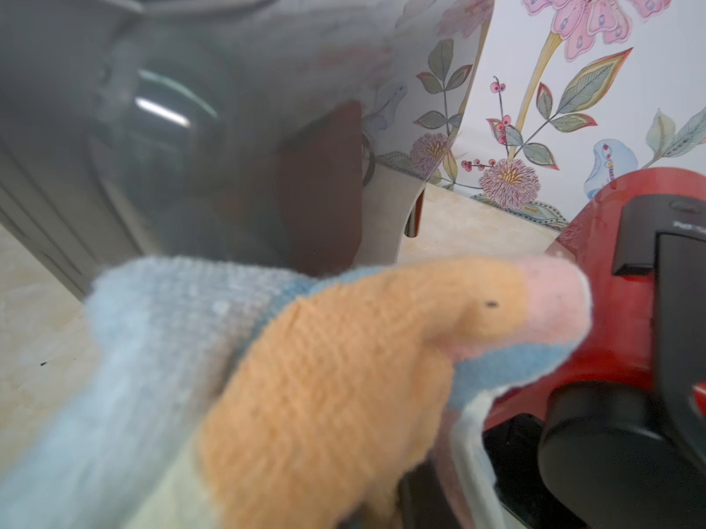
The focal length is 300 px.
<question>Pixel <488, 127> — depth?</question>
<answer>The z-distance from the camera to pixel <488, 127> is 42.9 cm.</answer>
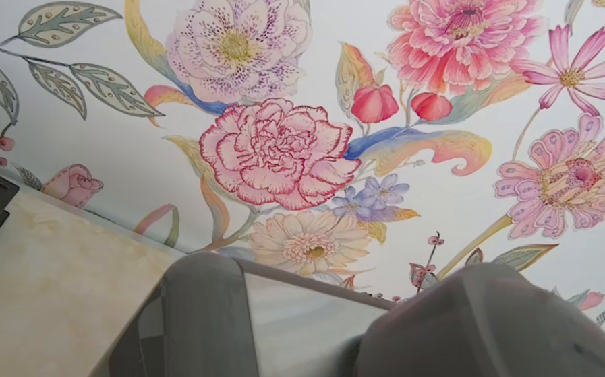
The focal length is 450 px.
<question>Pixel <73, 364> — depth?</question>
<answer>The z-distance from the camera to pixel <73, 364> is 34.7 cm.</answer>
